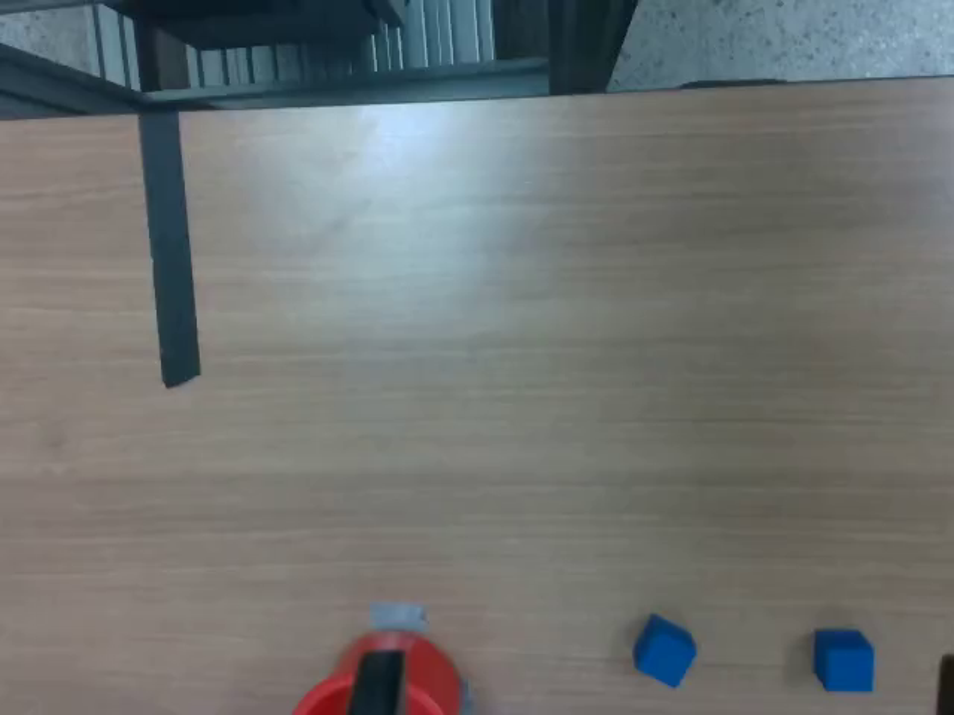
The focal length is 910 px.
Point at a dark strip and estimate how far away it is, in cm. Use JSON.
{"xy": [164, 175], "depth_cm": 52.3}
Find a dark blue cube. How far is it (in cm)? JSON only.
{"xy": [664, 651], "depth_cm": 50.7}
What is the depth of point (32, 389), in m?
0.547
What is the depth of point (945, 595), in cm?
51.8
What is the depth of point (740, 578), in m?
0.526
